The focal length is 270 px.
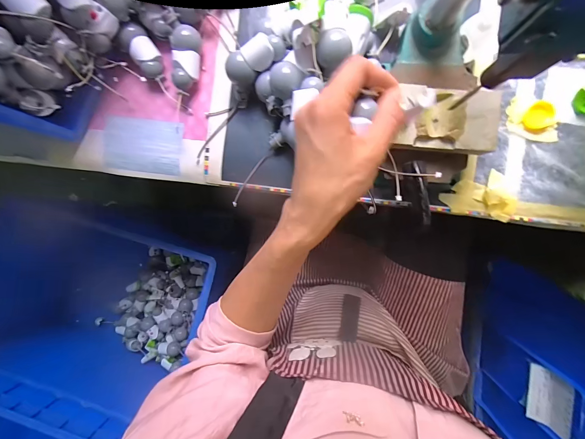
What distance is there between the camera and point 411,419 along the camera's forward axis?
0.664 feet

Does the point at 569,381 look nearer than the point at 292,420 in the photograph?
No

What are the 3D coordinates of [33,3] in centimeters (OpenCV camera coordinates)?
(-25.4, -21.2, 26.8)

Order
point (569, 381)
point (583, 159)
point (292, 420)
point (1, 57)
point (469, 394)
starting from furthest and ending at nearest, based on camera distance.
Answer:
point (469, 394), point (569, 381), point (583, 159), point (1, 57), point (292, 420)

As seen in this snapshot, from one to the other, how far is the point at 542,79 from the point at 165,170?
47.1 centimetres

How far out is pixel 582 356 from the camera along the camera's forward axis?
44.0cm

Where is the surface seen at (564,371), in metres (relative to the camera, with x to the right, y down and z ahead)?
(0.469, 0.262, 0.471)

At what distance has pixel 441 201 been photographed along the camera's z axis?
1.093ft

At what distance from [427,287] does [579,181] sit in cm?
21.2

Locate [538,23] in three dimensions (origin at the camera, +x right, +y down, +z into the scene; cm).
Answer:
(10.1, -8.0, 11.2)

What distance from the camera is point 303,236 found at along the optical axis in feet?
0.702

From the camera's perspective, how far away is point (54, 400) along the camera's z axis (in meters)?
0.631

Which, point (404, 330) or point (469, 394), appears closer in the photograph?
point (404, 330)

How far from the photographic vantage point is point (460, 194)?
0.328 m

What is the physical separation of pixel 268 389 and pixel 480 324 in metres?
0.709

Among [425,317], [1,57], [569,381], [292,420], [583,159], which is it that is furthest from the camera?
[569,381]

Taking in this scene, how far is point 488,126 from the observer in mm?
271

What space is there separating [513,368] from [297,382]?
0.616 meters

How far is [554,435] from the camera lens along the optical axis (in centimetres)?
47.5

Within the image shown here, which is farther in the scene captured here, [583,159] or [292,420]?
[583,159]

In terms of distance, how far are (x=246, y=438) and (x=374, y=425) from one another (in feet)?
0.293

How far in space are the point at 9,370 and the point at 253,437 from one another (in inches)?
36.20

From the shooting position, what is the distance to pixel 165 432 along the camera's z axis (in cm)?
21.4
